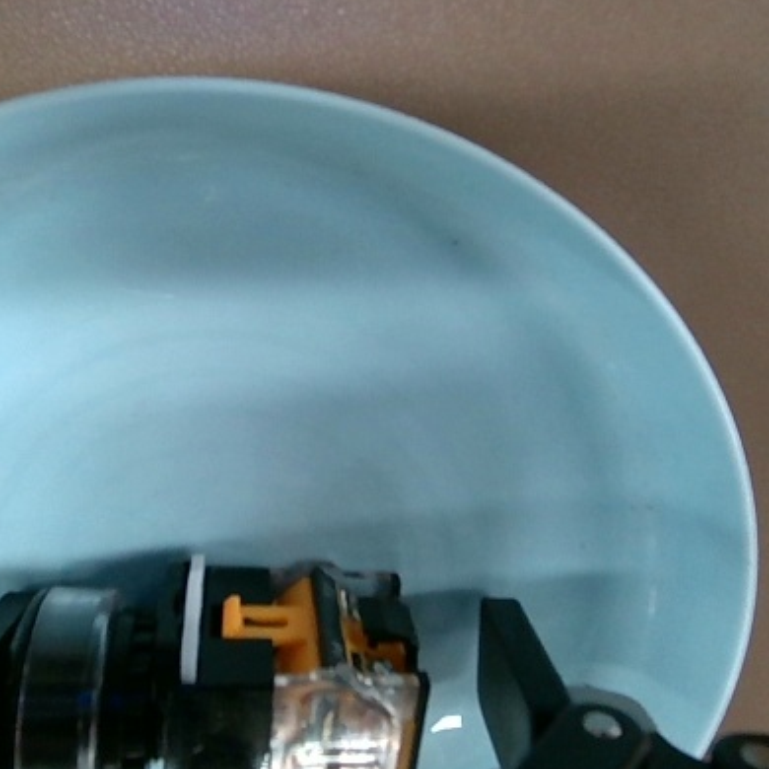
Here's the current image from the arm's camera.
Getting the fingertips onto the plate at (115,328) requires moving 2.3cm left, 6.6cm up and 3.1cm back.
